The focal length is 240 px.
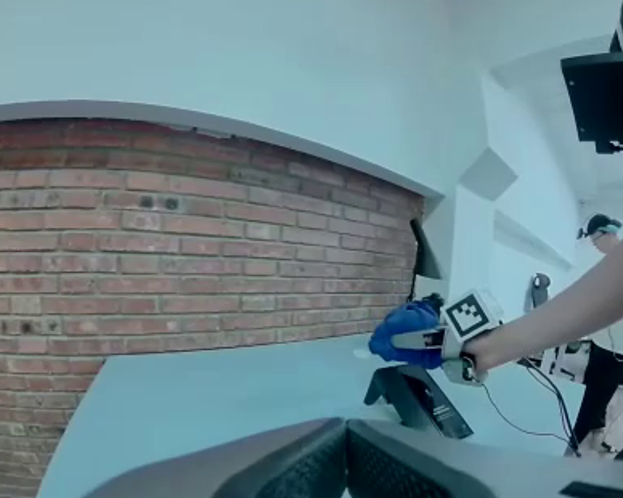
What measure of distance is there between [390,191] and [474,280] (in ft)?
2.111

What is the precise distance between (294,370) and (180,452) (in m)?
0.371

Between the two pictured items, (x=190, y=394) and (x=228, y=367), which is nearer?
(x=190, y=394)

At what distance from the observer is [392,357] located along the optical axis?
16.37 inches

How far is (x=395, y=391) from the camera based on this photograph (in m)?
0.381

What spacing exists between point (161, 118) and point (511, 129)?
1.557 m

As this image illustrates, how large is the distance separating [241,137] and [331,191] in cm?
36.9

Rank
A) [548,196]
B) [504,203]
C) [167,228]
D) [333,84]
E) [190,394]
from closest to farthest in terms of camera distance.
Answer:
[190,394] < [167,228] < [333,84] < [504,203] < [548,196]

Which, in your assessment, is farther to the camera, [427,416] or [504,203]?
[504,203]

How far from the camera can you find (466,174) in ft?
3.285

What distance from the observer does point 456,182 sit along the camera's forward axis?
1.023 m

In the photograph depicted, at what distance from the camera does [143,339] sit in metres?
0.639

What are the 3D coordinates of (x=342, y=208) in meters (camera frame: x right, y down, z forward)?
(0.120, -0.162, 0.953)

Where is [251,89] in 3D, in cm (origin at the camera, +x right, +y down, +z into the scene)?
(-18.0, -46.0, 66.0)

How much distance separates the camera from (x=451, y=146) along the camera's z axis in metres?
1.041

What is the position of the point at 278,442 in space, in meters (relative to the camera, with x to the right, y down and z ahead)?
(-0.015, 0.069, 0.072)

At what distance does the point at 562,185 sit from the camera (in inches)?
89.07

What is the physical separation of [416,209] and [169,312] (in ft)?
3.692

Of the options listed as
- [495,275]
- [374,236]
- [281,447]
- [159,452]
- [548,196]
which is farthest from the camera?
[548,196]

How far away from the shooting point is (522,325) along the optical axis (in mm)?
265

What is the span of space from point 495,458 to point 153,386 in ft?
2.146

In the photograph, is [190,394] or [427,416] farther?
[190,394]

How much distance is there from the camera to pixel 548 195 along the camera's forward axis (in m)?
1.951
